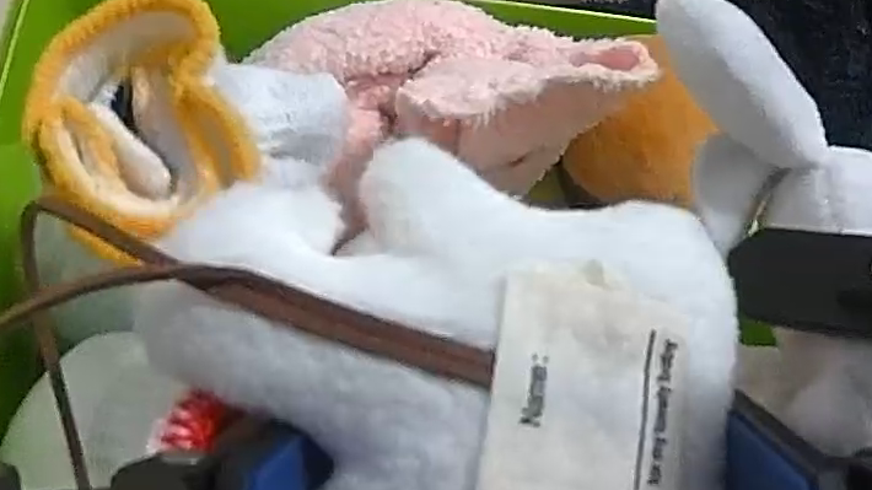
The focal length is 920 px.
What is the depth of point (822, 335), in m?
0.18
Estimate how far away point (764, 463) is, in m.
0.12
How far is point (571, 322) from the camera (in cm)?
13.2
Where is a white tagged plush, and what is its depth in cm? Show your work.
Position in the image: (588, 388)
Opposite edges: (494, 380), (681, 408)
Apparent size = √((681 − 494)² + (408 − 380)²) = 189 px
Actual size ≈ 2.8 cm
Distance from the camera = focal length × actual size / apparent size = 920 × 2.8 / 189 = 13.6 cm
